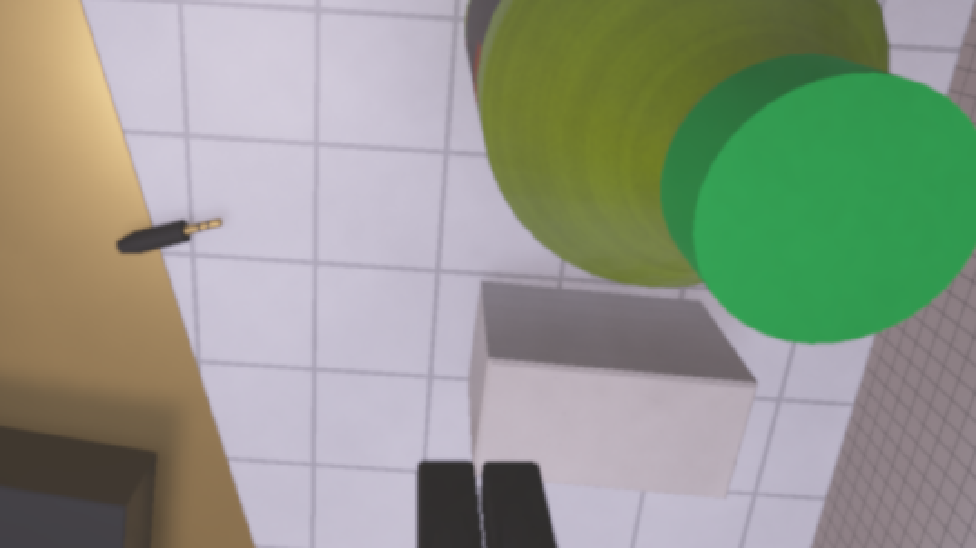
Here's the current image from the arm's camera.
Find the left/right offset of the plug relative to the tips of the gripper.
Options: 10.0cm right | 10.0cm left
-> 10.0cm left
What's the move from fingertips to the bottle, per gripper axis?
Options: 2.6cm right, 5.5cm up, 1.8cm back | 2.6cm left, 5.5cm up, 1.8cm back | 2.6cm right, 5.5cm down, 1.8cm back | 2.6cm left, 5.5cm down, 1.8cm back
-> 2.6cm right, 5.5cm up, 1.8cm back
What advance is still needed to bring the fingertips level with the block near [606, 389]?
Options: 6.8cm | 10.5cm
-> 10.5cm
The block near [606, 389] is on the left or the right of the end effector?
Options: right | left
-> right
